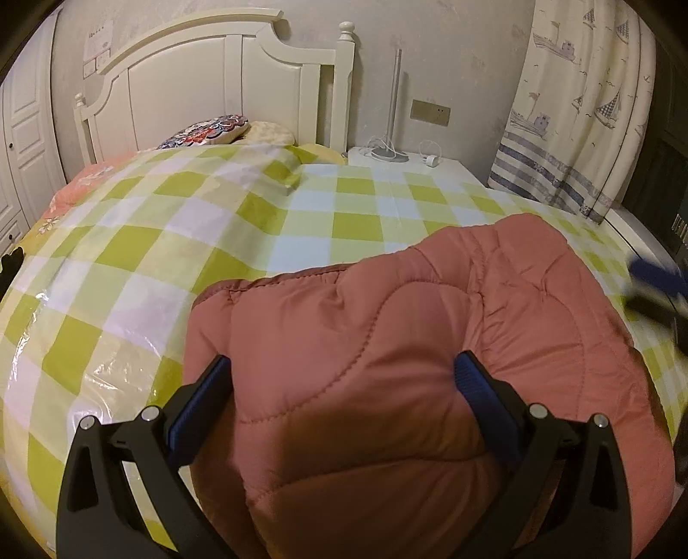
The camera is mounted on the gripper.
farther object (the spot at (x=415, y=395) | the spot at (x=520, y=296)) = spot at (x=520, y=296)
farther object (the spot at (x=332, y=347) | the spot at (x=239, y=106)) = spot at (x=239, y=106)
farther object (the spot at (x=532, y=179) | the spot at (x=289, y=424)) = spot at (x=532, y=179)
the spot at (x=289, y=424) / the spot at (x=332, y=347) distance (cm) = 3.1
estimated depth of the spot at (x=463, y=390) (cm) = 9.4
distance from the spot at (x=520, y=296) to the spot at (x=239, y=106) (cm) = 122.2
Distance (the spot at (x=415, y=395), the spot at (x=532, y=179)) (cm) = 105.4
